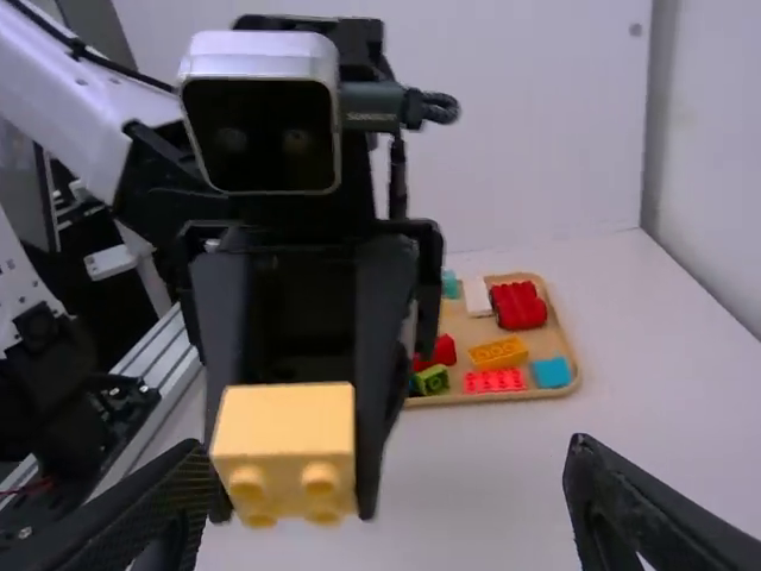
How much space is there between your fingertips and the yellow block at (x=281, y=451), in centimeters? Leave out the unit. 2.4
